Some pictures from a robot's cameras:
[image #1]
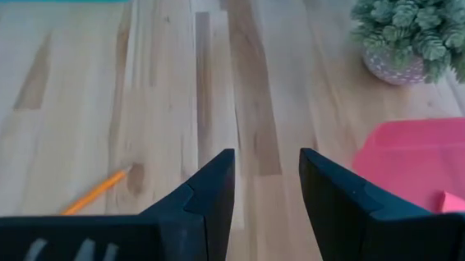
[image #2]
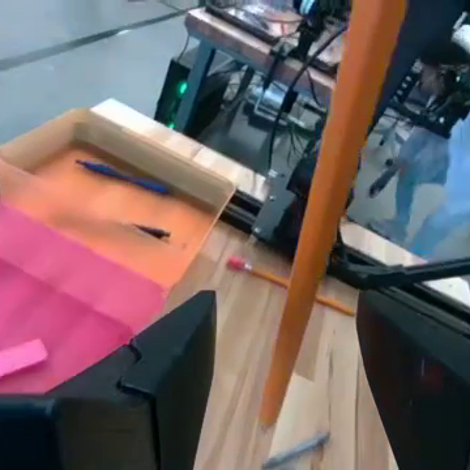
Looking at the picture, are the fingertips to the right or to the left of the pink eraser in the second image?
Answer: right
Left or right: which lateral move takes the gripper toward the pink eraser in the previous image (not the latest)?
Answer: right
